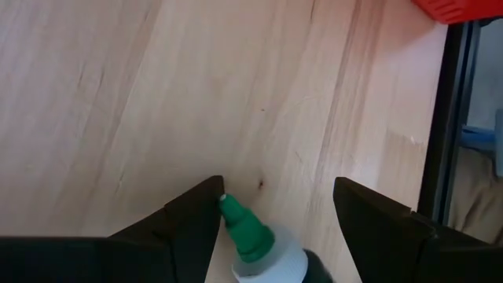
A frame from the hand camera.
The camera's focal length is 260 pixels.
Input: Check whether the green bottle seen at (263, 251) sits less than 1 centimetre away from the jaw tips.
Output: No.
